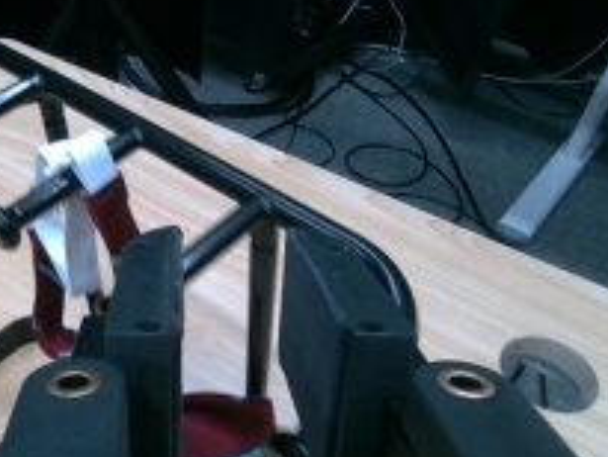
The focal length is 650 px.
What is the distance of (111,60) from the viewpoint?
4.959 ft

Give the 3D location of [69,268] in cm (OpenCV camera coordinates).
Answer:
(-7.1, 1.2, 18.7)

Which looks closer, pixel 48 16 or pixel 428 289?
pixel 428 289

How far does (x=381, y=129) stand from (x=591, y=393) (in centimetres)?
138.0

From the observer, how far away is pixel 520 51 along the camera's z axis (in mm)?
1979

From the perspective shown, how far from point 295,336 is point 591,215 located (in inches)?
62.00

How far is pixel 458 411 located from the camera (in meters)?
0.067

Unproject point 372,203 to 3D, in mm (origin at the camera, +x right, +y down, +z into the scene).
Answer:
(45, -17, 466)

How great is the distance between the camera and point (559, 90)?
1872mm

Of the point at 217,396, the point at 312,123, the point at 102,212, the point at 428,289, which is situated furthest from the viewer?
the point at 312,123

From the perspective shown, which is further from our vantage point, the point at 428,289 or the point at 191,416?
the point at 428,289

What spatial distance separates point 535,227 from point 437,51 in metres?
0.540

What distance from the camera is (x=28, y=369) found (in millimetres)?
316

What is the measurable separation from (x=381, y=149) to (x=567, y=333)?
1271 millimetres

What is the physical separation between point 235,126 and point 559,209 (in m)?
0.759

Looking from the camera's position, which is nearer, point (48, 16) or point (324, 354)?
point (324, 354)

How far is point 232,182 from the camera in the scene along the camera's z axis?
6.51 inches

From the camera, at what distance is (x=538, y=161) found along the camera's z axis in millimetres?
1665

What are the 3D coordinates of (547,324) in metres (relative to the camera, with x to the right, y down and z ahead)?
(0.137, 0.056, 0.402)

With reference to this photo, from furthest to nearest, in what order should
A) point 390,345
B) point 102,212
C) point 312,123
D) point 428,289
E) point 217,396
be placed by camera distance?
point 312,123
point 428,289
point 217,396
point 102,212
point 390,345

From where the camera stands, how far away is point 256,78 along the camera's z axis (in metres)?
1.696

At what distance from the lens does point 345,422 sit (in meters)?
0.078

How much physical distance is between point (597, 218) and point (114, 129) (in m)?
1.513
